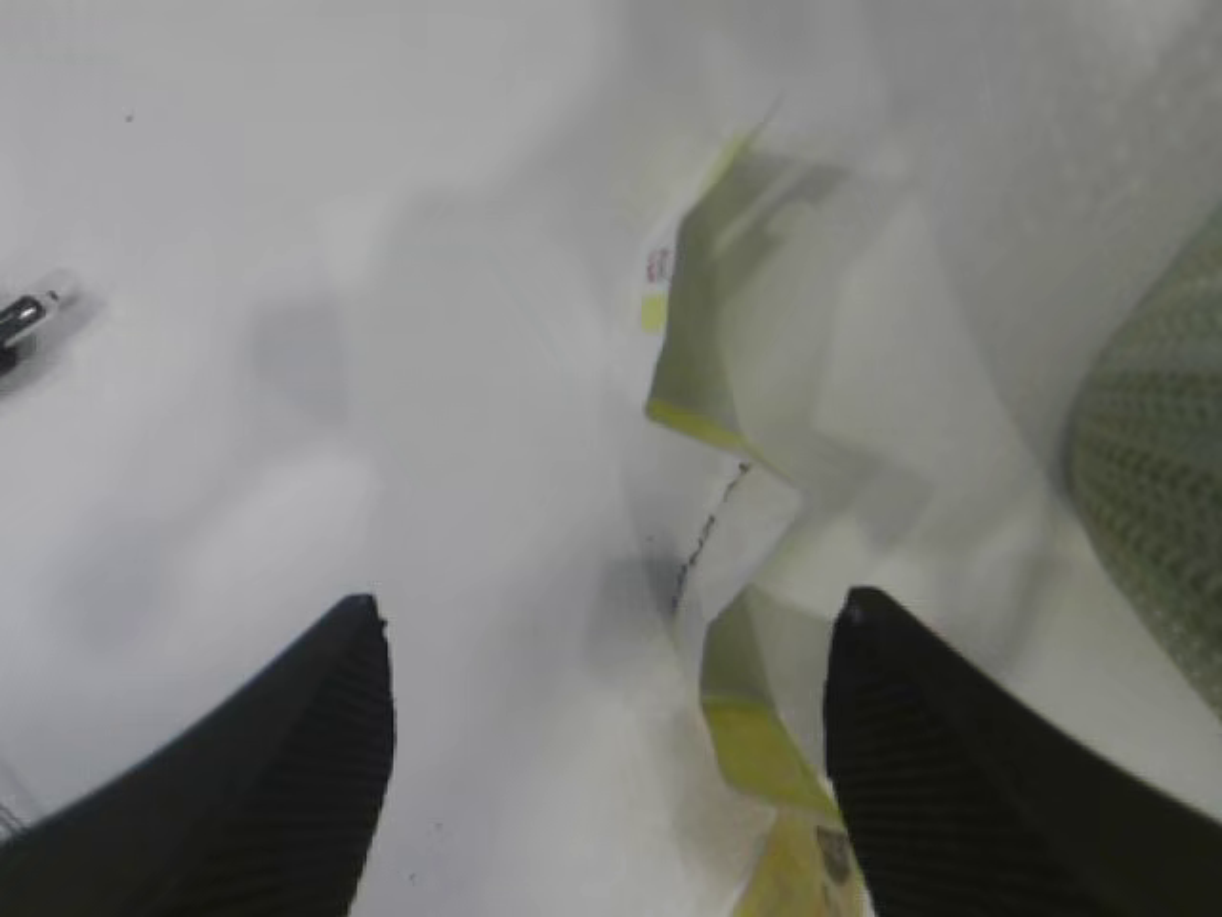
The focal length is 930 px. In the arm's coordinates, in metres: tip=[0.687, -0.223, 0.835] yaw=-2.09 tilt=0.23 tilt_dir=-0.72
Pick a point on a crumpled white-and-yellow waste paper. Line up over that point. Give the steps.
Crumpled white-and-yellow waste paper: at (753, 476)
Where the gripper would land: (590, 525)
Error right in the image ≈ 0.028 m
Error up in the image ≈ 0.008 m
Image right, in the arm's axes = (cos(yaw), sin(yaw)) = (cos(-2.09), sin(-2.09)) = (-0.496, -0.868)
Image up, in the arm's axes = (-sin(yaw), cos(yaw)) = (0.868, -0.496)
Move = error right × image right + error up × image up = 0.028 × (-0.496, -0.868) + 0.008 × (0.868, -0.496) = (-0.007, -0.028) m
Goal = tip + move = (0.687, -0.223) + (-0.007, -0.028) = (0.680, -0.251) m
Length of the move = √((-0.007)² + (-0.028)²) = 0.029 m
Lined up already (within 0.02 m)? 0.029 ≥ 0.02, so no
